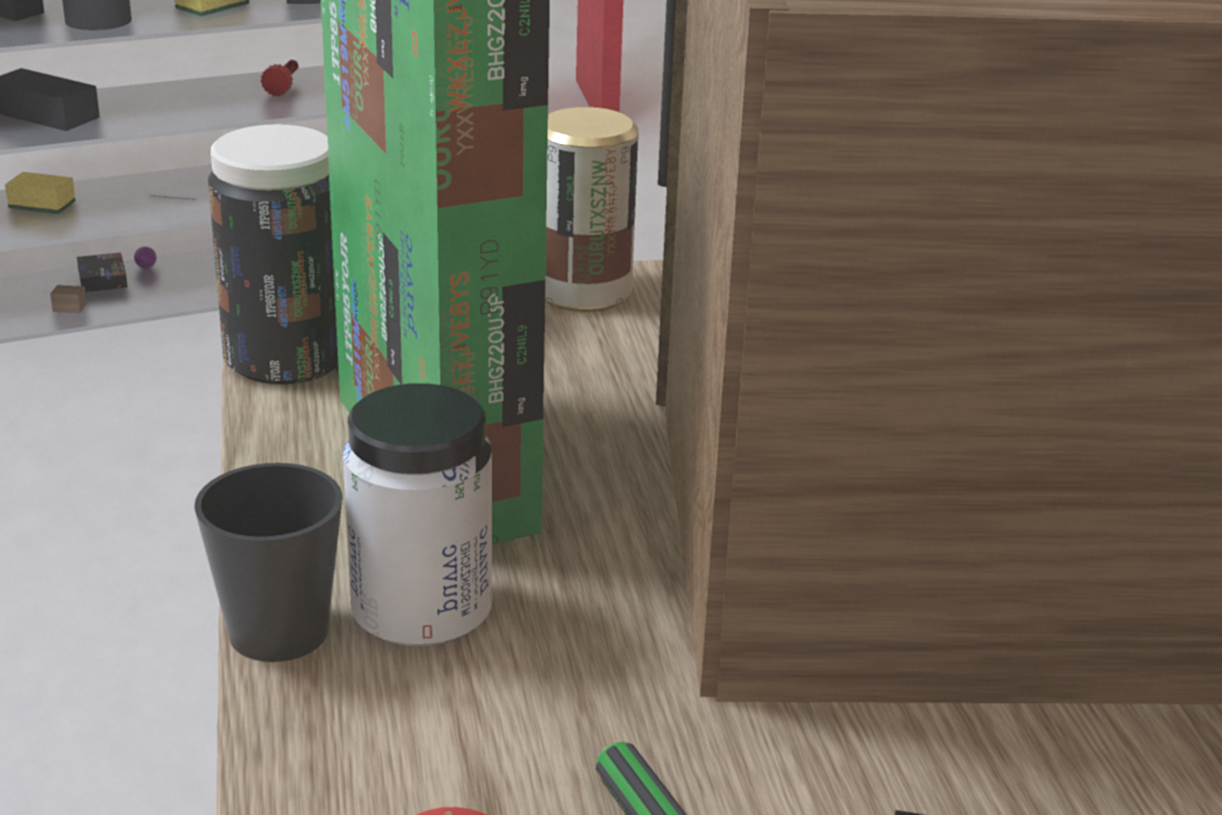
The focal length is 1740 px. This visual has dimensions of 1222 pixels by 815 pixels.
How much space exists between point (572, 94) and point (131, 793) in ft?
7.48

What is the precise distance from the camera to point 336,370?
1075 mm

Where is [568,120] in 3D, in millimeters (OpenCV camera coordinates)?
(-27, -186, 1126)

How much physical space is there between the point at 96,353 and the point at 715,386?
6.800ft

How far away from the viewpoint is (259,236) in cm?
100.4

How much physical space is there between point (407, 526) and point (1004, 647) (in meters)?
0.28

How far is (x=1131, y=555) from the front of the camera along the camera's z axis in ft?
2.54

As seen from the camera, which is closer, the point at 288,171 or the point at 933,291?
the point at 933,291

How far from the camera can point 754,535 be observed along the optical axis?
761 millimetres

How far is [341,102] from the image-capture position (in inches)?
36.32

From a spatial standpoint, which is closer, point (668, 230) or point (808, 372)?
point (808, 372)

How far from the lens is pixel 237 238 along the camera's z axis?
100.8 cm

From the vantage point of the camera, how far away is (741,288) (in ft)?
2.32

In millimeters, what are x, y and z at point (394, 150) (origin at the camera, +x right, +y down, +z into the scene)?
(-106, -126, 851)

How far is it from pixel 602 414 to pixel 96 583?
1.27 m

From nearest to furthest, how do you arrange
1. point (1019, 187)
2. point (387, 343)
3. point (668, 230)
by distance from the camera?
point (1019, 187) → point (387, 343) → point (668, 230)

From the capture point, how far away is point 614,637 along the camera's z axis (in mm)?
845
